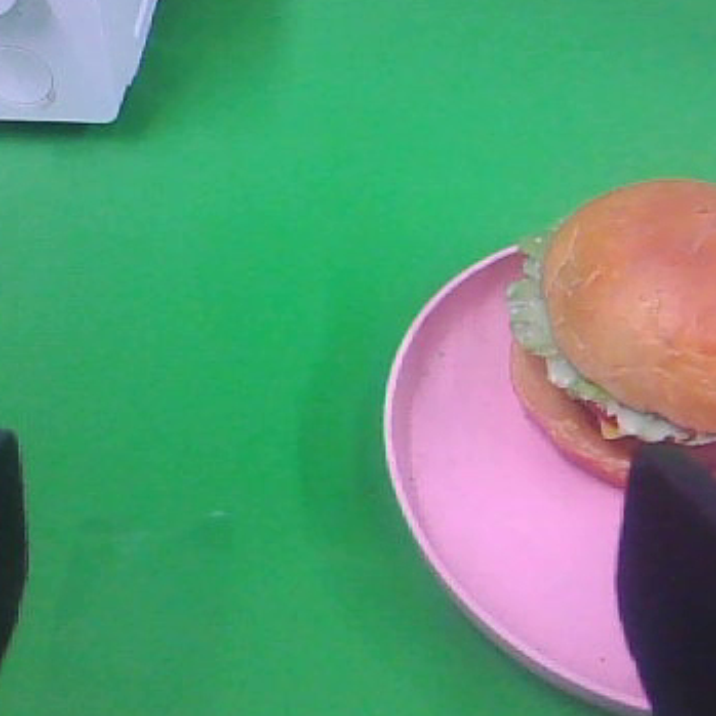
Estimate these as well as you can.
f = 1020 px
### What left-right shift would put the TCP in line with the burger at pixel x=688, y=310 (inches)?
Right 4.8 inches.

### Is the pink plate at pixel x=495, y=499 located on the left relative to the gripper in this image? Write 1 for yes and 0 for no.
0

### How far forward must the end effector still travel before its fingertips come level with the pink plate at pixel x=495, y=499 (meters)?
0.219 meters.

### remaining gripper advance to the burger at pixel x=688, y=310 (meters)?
0.207 meters.

